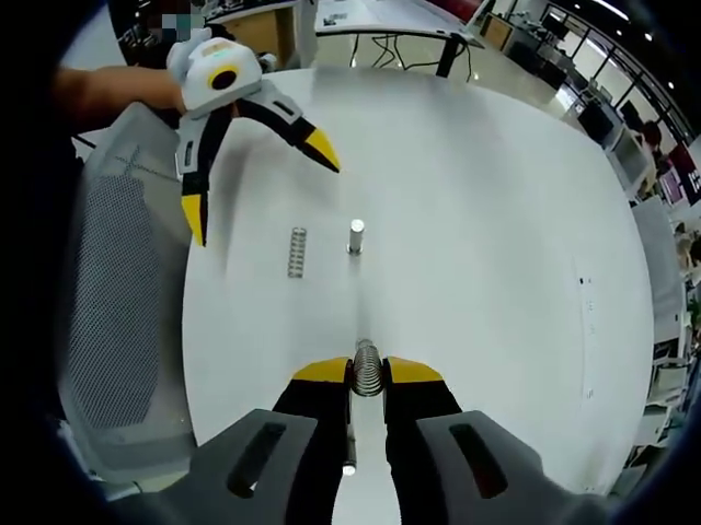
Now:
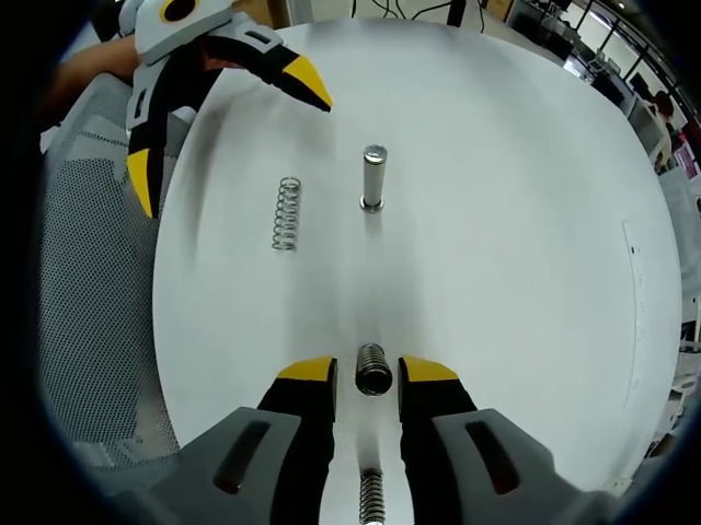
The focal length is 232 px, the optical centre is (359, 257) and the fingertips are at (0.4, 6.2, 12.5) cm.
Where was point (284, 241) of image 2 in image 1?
[296, 272]
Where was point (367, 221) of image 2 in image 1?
[351, 262]
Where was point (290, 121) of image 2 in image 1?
[303, 173]
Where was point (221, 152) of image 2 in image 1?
[245, 194]
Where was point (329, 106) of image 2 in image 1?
[338, 169]
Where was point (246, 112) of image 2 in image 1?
[264, 158]
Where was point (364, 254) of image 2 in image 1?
[351, 285]
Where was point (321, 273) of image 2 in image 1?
[322, 297]
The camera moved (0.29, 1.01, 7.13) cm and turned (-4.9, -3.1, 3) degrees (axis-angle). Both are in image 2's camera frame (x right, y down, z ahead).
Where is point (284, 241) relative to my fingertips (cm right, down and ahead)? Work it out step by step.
Match in image 1: (296, 272)
Lens distortion: small
With the camera's turn undone = (296, 272) rotated by (4.9, 3.1, -3) degrees = (310, 255)
Shift in x = 310 - 284 = 26 px
Pixels from centre = 310 - 359 = -49 px
Depth = (focal length · move right - pixels from centre · move ahead) / shift = (232 · 0.29 - (-49) · 7.13) / 26 = (67.28 - (-349.37)) / 26 = 416.65 / 26 = 16.0 cm
Right of the camera = (x - centre x) · depth / focal length = (284 - 359) · 16.0 / 232 = -5.2 cm
Down from the camera = (y - centre y) · depth / focal length = (241 - 257) · 16.0 / 232 = -1.1 cm
From the fingertips = (right, down, depth) - fingertips = (-5.2, -1.1, 16.0) - (0.4, 6.2, 12.5) = (-5.6, -7.3, 3.5) cm
Would the fingertips close on that exact spot? no
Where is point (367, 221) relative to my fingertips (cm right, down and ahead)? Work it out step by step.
Match in image 1: (351, 262)
Lens distortion: small
With the camera's turn undone = (351, 262) rotated by (4.9, 3.1, -3) degrees = (363, 242)
Shift in y = 242 - 221 = 21 px
Pixels from centre = 242 - 257 = -15 px
Depth = (focal length · move down - pixels from centre · move ahead) / shift = (232 · 1.01 - (-15) · 7.13) / 21 = (234.32 - (-106.95)) / 21 = 341.27 / 21 = 16.3 cm
Right of the camera = (x - centre x) · depth / focal length = (367 - 359) · 16.3 / 232 = 0.6 cm
Down from the camera = (y - centre y) · depth / focal length = (221 - 257) · 16.3 / 232 = -2.5 cm
From the fingertips = (right, down, depth) - fingertips = (0.6, -2.5, 16.3) - (0.4, 6.2, 12.5) = (0.2, -8.7, 3.8) cm
Would the fingertips close on that exact spot? no
